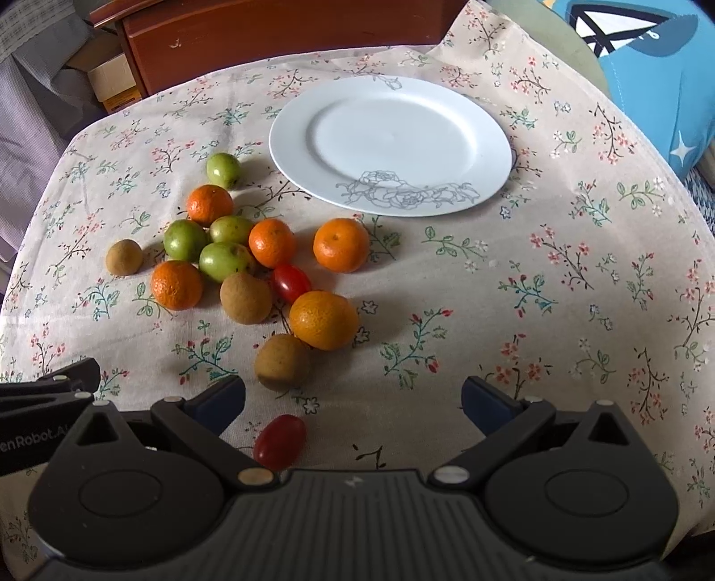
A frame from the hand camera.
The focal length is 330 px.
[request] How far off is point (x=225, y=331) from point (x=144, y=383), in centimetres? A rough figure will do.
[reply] Approximately 6 centimetres.
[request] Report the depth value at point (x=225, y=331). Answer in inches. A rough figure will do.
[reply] Approximately 7 inches.
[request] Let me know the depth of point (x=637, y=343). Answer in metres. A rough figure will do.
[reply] Approximately 0.17 metres.
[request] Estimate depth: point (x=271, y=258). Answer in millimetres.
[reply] Approximately 188 millimetres.
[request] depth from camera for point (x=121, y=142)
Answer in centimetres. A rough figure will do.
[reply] Approximately 29 centimetres.
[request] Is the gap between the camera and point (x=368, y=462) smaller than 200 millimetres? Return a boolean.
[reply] True
